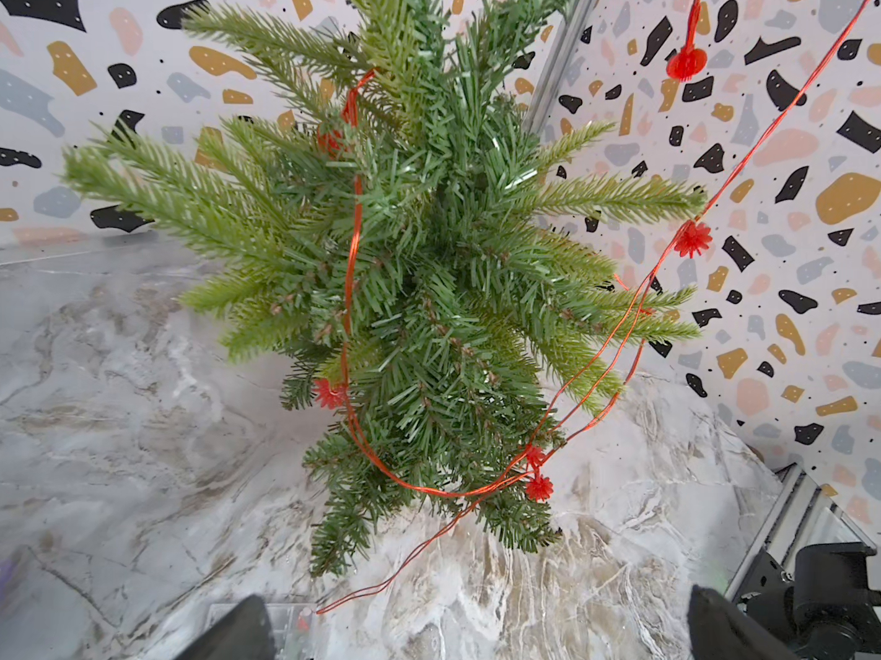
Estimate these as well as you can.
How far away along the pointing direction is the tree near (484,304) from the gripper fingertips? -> 15.6 centimetres
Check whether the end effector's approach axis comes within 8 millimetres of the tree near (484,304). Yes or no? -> no
